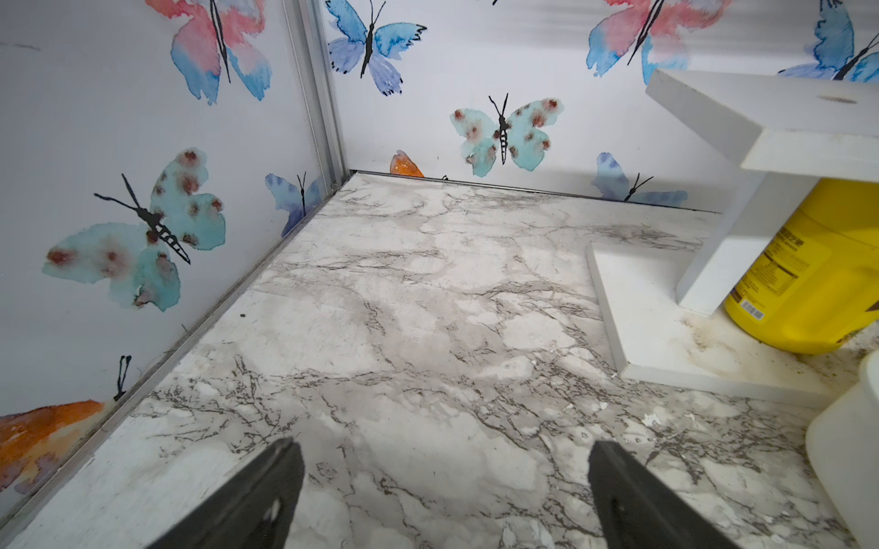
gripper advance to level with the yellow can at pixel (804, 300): 11 cm
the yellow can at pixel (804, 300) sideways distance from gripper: Right: 24 cm
